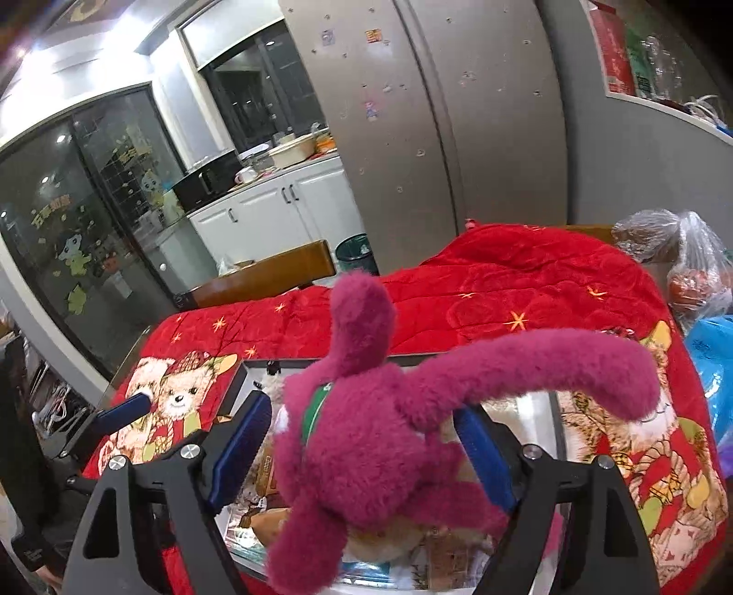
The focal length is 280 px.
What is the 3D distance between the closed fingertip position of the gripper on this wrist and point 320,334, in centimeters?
22.7

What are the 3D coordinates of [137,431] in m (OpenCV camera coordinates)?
(-0.357, 0.185, 0.316)

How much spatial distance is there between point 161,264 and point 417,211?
1.75 m

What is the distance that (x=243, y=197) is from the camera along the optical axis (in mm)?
1552

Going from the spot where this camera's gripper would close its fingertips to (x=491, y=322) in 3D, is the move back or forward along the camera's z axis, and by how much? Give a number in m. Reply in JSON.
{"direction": "forward", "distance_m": 0.148}

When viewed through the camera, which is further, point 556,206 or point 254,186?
point 254,186

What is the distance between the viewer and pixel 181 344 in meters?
0.45

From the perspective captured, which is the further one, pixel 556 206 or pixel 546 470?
pixel 556 206

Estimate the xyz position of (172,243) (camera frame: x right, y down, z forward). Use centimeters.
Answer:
(-144.7, -55.5, 175.6)

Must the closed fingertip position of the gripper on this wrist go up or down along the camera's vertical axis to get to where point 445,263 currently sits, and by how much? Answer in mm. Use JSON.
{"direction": "up", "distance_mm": 109}

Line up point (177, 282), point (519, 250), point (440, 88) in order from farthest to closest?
point (177, 282) → point (440, 88) → point (519, 250)

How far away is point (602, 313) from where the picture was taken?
0.21 meters

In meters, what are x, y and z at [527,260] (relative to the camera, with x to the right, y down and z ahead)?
(0.208, -0.070, 0.302)

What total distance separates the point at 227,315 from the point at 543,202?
3.746 feet

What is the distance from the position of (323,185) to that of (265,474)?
1523mm

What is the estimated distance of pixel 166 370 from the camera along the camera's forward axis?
401mm

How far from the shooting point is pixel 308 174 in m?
1.41

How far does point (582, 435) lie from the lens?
161 millimetres

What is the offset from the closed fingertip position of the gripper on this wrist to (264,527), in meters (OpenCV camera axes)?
(-0.071, 0.116, 0.022)

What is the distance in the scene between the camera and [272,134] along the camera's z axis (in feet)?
5.51

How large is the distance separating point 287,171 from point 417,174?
83.3 centimetres

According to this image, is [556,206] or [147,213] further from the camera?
[147,213]

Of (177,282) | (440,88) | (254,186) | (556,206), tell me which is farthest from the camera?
(177,282)

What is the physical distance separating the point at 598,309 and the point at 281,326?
0.40 metres

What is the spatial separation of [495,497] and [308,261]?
0.51 m

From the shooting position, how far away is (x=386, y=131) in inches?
33.44

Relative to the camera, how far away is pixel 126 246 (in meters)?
1.33
